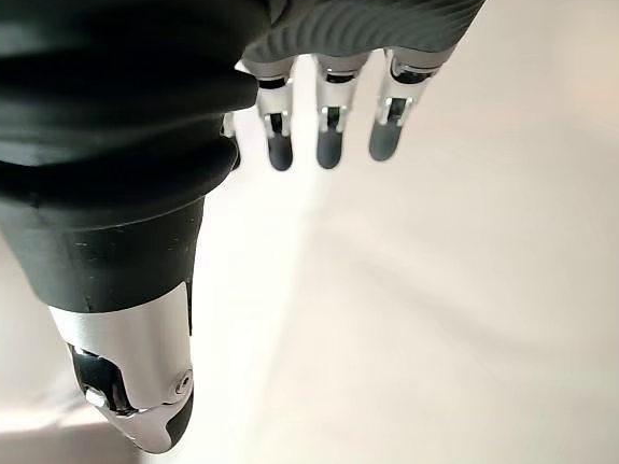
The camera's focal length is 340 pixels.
Comparing the spot at column 114, row 357 with the spot at column 254, row 53, the object at greater depth is the spot at column 254, row 53.
A straight line from the spot at column 211, row 201 to the spot at column 324, row 138 would be 63.9 cm long.
The segment joining the spot at column 251, row 441 and the spot at column 120, row 397 has a length of 52.9 cm.
The spot at column 120, row 397 appears at a camera distance of 6.7 cm.
The real-world distance between the spot at column 254, row 53 and the spot at column 90, row 347 is approximately 8.0 cm.
Measured from the camera, the spot at column 90, row 347 is 5.9 cm away.
